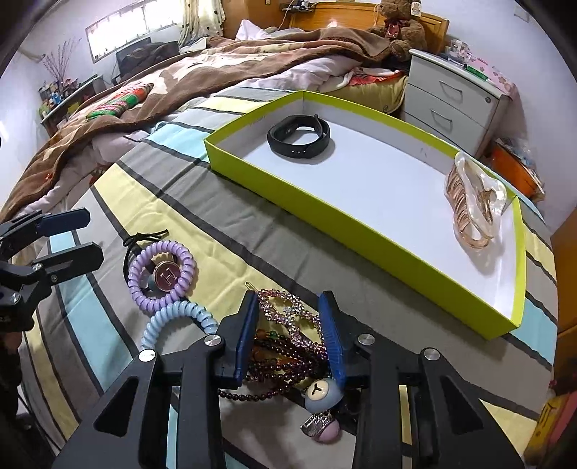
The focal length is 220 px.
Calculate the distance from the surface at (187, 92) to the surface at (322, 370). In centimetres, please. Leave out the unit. 67.2
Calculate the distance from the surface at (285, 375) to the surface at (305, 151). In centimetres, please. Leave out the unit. 17.1
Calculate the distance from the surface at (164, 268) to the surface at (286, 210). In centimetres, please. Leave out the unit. 9.4
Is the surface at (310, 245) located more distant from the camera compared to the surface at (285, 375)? Yes
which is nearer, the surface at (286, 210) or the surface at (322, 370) surface at (322, 370)
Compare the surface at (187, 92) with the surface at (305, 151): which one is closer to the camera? surface at (305, 151)
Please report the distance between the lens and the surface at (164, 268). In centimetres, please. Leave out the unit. 13.0
